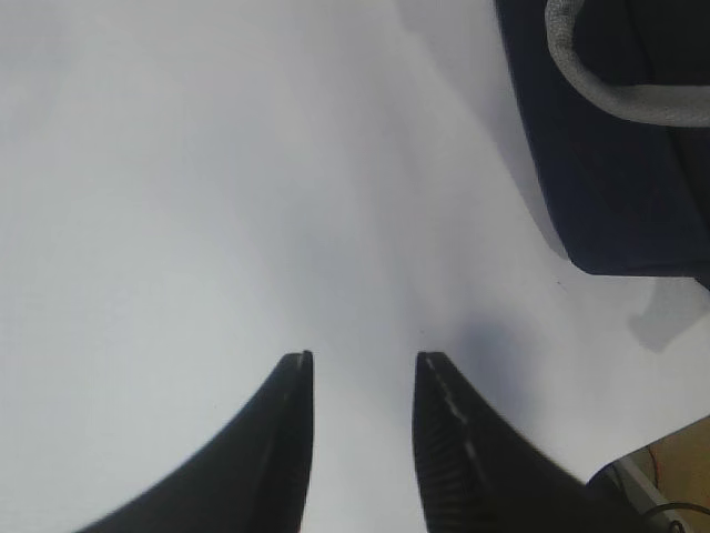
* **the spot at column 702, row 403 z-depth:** 0.39 meters
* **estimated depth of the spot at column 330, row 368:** 0.35 meters
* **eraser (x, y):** no eraser in view
